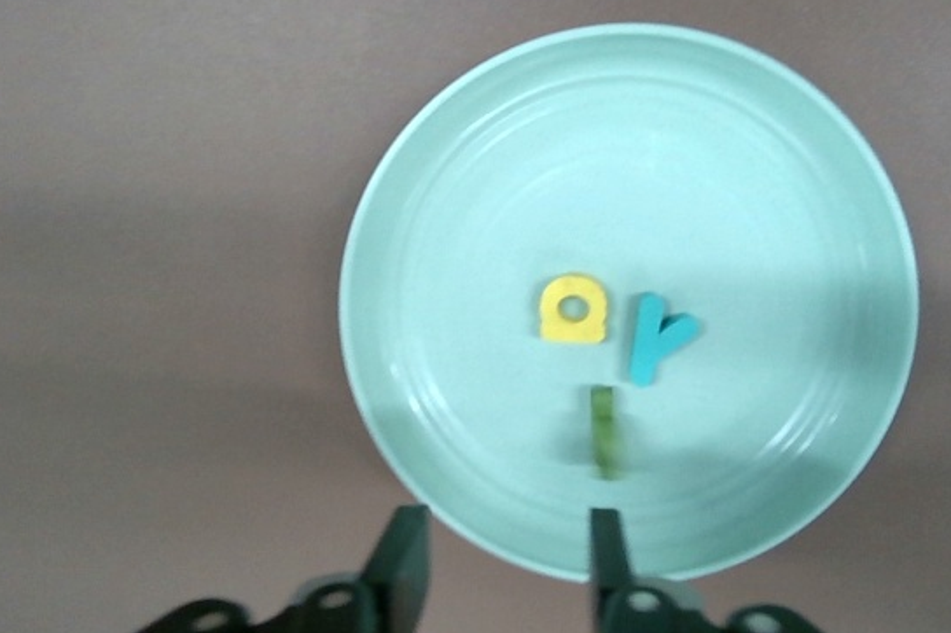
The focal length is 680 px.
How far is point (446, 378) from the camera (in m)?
0.260
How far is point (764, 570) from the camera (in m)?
0.278
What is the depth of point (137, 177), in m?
0.263
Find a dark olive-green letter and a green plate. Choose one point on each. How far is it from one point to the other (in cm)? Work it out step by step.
Dark olive-green letter: pixel (605, 431), depth ≈ 26.2 cm
Green plate: pixel (761, 159), depth ≈ 23.5 cm
Offset across the image ≈ 11.2 cm
Depth offset = 26.2 - 23.5 = 2.7 cm
Straight-line distance = √(offset across the image² + depth offset²) = √(11.2² + 2.7²) = 11.5 cm
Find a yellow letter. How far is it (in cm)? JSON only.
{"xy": [572, 310], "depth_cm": 25.5}
